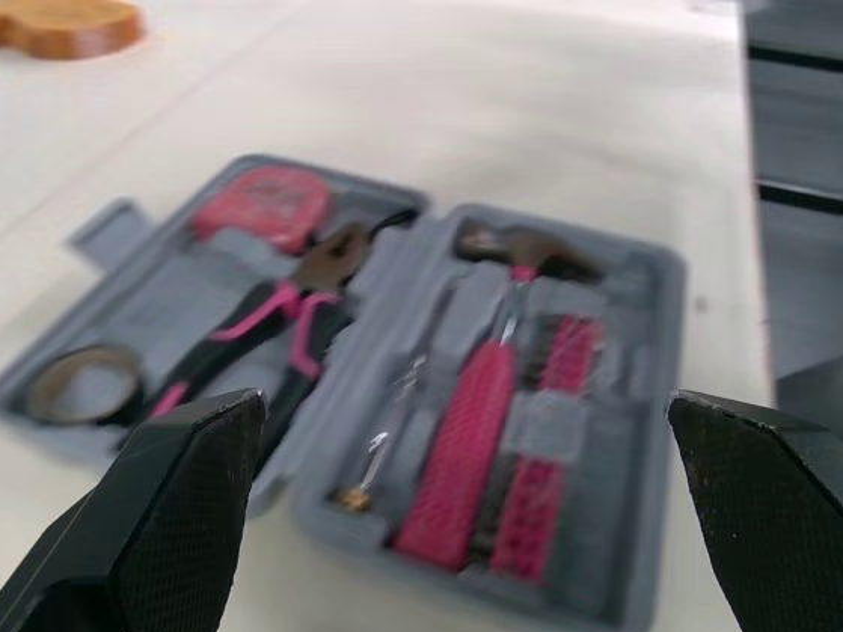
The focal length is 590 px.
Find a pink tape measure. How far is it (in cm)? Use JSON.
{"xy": [261, 208], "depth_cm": 30.1}
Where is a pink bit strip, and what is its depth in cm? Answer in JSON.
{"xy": [536, 498], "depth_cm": 20.0}
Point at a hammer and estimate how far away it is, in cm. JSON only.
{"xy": [466, 454], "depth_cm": 21.1}
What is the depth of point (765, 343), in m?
0.283
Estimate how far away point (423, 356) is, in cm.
24.8
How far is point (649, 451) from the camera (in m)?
0.217
